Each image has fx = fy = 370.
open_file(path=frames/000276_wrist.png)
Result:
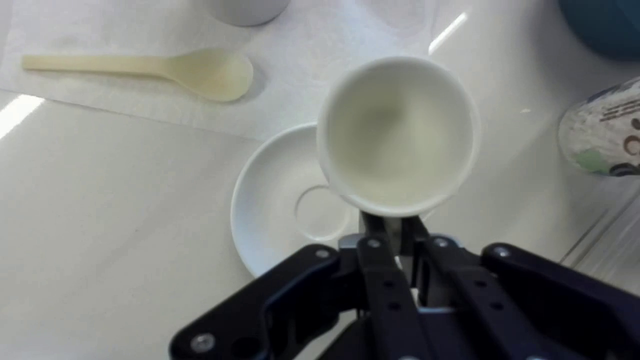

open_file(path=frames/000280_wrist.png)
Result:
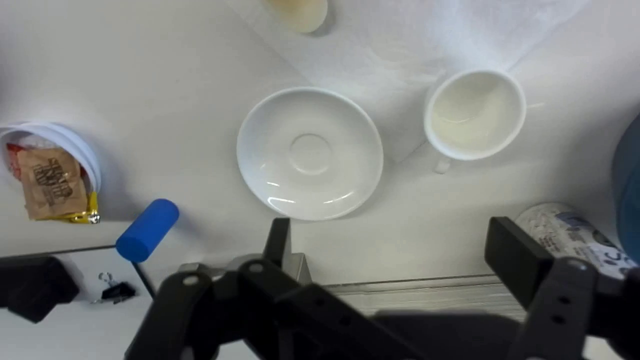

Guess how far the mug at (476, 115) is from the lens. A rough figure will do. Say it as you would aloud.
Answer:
Twenty-nine centimetres
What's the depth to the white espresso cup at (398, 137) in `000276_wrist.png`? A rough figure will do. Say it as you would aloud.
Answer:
Eighteen centimetres
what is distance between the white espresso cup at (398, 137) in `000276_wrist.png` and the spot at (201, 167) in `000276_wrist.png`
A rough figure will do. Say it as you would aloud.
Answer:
Fourteen centimetres
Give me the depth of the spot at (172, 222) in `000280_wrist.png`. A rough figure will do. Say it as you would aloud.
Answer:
Thirty-six centimetres
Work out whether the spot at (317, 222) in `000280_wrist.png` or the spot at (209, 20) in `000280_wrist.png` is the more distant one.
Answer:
The spot at (317, 222) in `000280_wrist.png`
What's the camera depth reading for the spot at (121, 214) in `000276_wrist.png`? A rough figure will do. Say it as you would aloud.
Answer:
Twenty-five centimetres
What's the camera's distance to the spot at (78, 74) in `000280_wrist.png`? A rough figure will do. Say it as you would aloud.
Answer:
Thirty centimetres
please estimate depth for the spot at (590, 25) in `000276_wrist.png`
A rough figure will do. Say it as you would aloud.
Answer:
Twenty-seven centimetres
